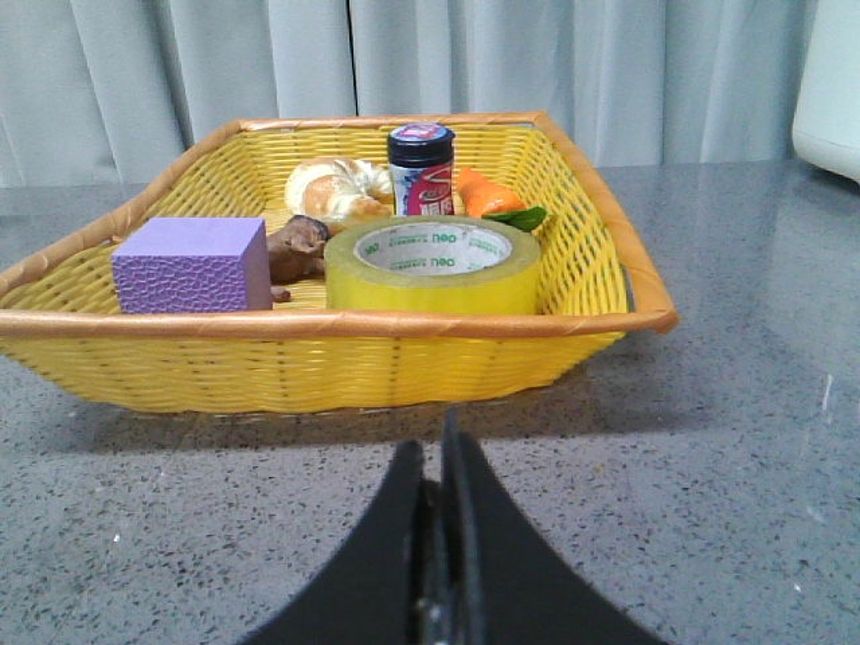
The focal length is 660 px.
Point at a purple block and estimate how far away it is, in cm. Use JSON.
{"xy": [191, 265], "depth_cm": 31.2}
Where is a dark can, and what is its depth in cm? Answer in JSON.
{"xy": [421, 168], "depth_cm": 46.5}
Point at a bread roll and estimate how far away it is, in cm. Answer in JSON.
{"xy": [336, 188], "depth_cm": 49.6}
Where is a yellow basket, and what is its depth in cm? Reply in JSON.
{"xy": [336, 356], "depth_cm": 27.0}
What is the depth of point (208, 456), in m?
0.282
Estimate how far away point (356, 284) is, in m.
0.305
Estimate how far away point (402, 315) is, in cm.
25.0
